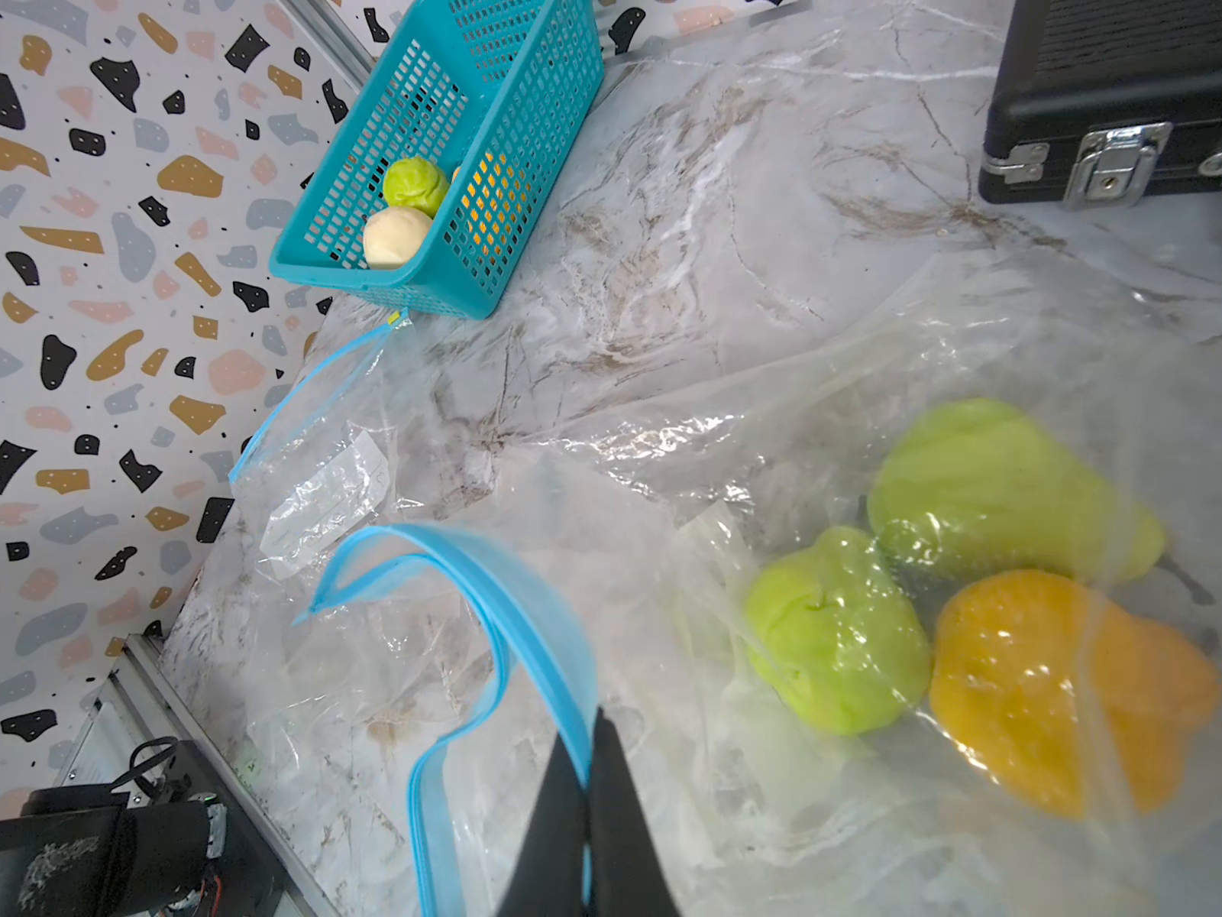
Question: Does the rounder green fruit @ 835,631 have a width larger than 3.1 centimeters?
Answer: Yes

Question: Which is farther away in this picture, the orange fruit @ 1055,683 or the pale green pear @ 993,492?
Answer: The pale green pear

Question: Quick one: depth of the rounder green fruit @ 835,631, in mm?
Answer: 222 millimeters

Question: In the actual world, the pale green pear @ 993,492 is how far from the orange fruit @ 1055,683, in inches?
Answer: 2.8 inches

